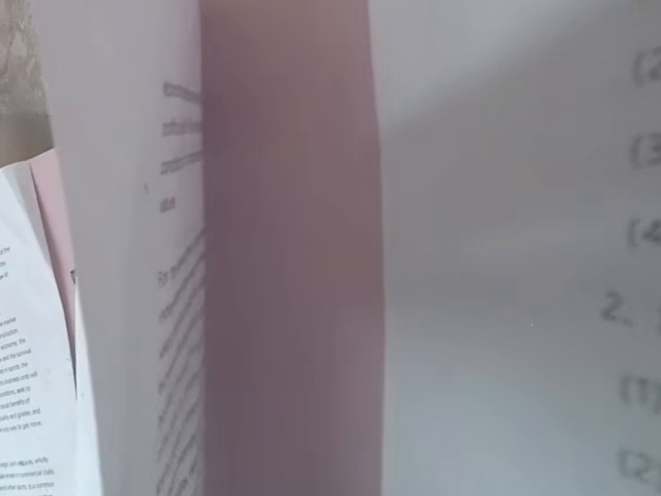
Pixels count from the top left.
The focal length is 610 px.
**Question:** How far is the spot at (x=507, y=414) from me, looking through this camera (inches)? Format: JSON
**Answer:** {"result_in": 4.6}

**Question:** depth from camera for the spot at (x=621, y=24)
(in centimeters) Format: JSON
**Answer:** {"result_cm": 9.6}

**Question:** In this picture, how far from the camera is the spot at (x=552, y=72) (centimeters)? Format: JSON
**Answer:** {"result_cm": 10.1}

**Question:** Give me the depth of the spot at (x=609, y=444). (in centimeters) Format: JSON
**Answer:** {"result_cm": 10.4}

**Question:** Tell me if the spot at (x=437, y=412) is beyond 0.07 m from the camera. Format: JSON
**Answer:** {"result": true}

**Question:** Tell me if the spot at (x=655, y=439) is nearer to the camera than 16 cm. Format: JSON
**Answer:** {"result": true}

